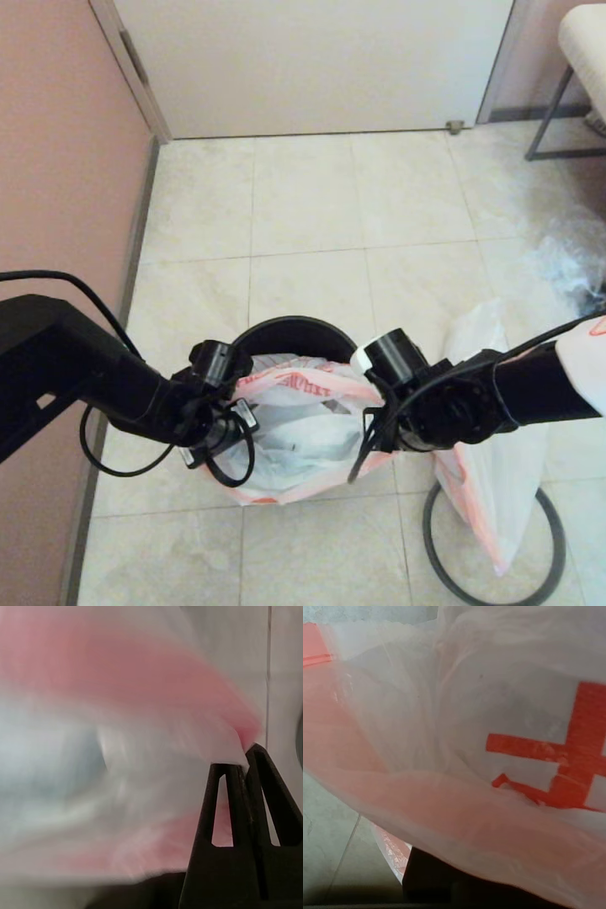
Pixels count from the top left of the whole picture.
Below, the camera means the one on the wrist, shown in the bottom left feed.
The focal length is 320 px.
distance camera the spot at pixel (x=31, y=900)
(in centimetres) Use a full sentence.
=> From the viewpoint of this photo, the spot at pixel (x=31, y=900) is 74 centimetres away.
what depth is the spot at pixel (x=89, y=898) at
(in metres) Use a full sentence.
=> The estimated depth of the spot at pixel (x=89, y=898) from the camera is 0.65 metres.
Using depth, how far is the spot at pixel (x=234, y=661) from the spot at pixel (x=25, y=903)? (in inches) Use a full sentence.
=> The spot at pixel (x=234, y=661) and the spot at pixel (x=25, y=903) sit about 27 inches from each other.
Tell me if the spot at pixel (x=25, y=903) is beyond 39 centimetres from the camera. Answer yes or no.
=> Yes
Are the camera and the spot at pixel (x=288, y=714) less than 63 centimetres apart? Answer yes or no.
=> Yes
